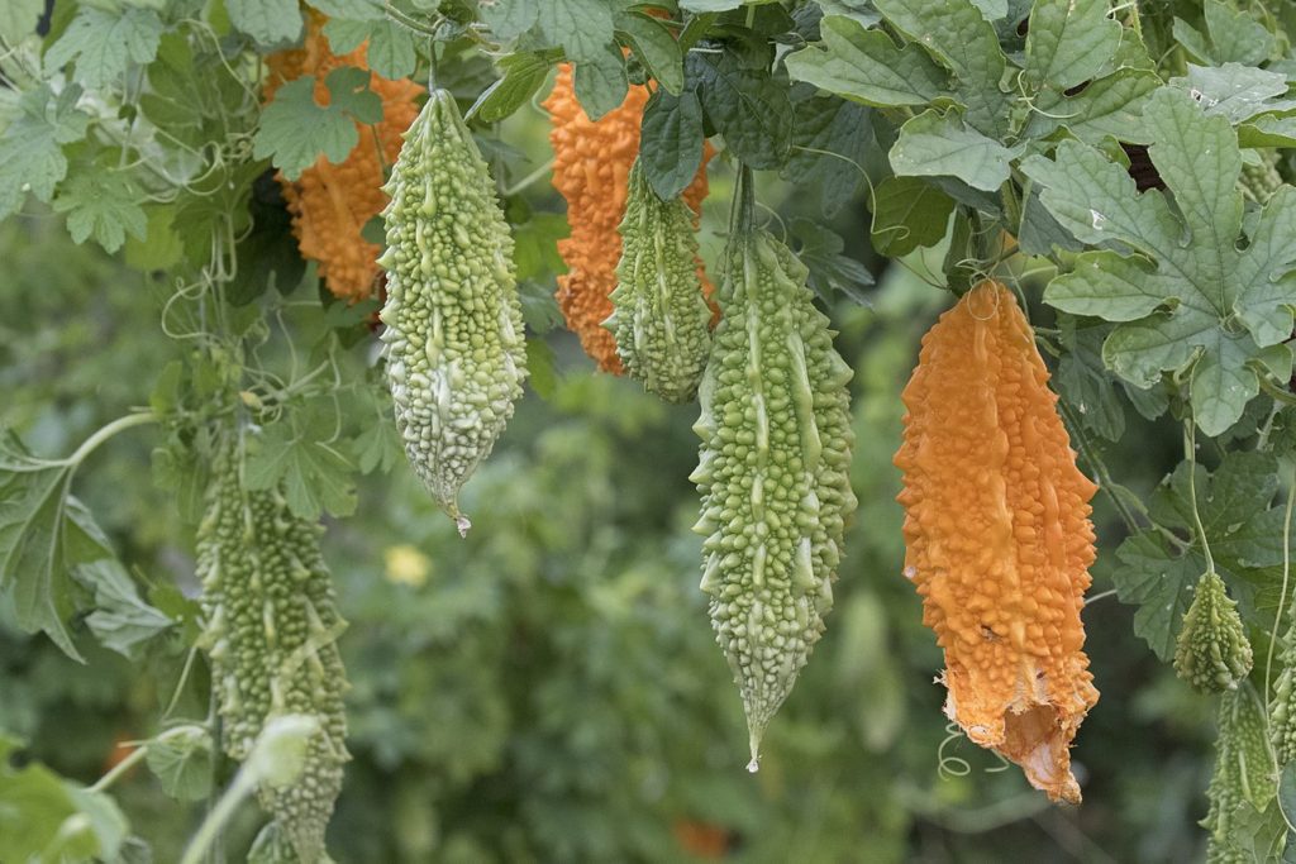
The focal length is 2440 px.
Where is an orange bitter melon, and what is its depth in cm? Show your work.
Location: (1001, 536)
Opposite edges: (966, 295), (1035, 786)
Size in the image = √((1035 − 966)² + (786 − 295)²) = 496 px
Actual size ≈ 17.3 cm
Depth = focal length × actual size ÷ size in the image = 2440 × 17.3 ÷ 496 = 85.1 cm
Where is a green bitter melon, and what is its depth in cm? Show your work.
Location: (768, 472)
Opposite edges: (748, 176), (753, 767)
Size in the image = √((753 − 748)² + (767 − 176)²) = 591 px
Actual size ≈ 20.6 cm
Depth = focal length × actual size ÷ size in the image = 2440 × 20.6 ÷ 591 = 85.0 cm
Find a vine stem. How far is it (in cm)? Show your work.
Location: (1194, 487)
Opposite edges: (1187, 420), (1206, 572)
Size in the image = √((1206 − 1187)² + (572 − 420)²) = 153 px
Actual size ≈ 5.9 cm
Depth = focal length × actual size ÷ size in the image = 2440 × 5.9 ÷ 153 = 94.1 cm
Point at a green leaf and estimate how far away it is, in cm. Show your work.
Location: (866, 66)
Opposite edges: (789, 55), (943, 85)
Size in the image = √((943 − 789)² + (85 − 55)²) = 157 px
Actual size ≈ 5.3 cm
Depth = focal length × actual size ÷ size in the image = 2440 × 5.3 ÷ 157 = 82.4 cm
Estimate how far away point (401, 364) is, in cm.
84.9
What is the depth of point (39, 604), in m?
1.055
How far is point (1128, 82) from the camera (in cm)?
83.4
